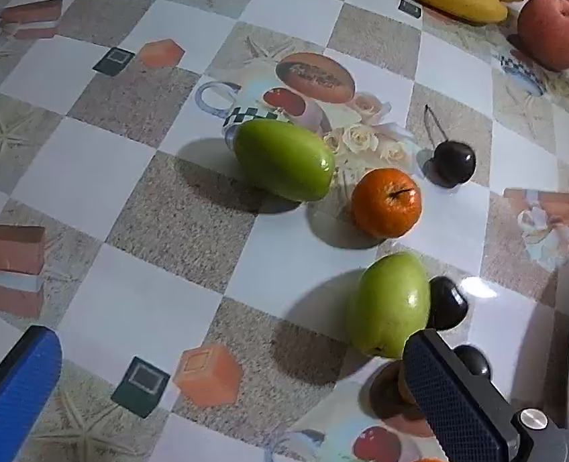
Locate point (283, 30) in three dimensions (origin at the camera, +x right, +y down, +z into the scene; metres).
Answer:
(0.002, -0.143, 0.271)

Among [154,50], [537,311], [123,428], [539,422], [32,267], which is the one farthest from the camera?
[154,50]

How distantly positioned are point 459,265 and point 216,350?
14.2 cm

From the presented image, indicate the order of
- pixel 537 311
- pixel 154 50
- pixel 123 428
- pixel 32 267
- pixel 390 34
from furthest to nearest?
1. pixel 390 34
2. pixel 154 50
3. pixel 537 311
4. pixel 32 267
5. pixel 123 428

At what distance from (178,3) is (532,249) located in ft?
0.999

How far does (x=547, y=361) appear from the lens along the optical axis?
0.209 m

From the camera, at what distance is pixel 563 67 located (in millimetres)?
306

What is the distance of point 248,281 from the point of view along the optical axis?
202 mm

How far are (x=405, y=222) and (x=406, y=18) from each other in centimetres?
19.9

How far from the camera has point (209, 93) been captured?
241 mm

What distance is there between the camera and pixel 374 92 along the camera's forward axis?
0.859 feet

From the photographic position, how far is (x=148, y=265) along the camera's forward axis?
195mm

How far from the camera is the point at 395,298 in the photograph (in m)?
0.172

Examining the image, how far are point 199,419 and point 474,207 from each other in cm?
19.8

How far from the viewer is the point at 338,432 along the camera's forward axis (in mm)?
179

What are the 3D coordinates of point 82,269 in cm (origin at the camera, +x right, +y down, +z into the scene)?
(-10.1, 2.0, 18.8)

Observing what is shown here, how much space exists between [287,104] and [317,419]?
17.9cm

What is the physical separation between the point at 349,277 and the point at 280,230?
0.043m

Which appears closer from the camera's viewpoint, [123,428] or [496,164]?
[123,428]

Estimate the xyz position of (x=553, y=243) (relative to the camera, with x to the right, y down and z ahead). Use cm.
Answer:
(18.7, 1.1, 24.1)

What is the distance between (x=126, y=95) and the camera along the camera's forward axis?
232 mm

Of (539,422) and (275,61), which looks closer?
(539,422)

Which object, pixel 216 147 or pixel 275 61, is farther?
pixel 275 61
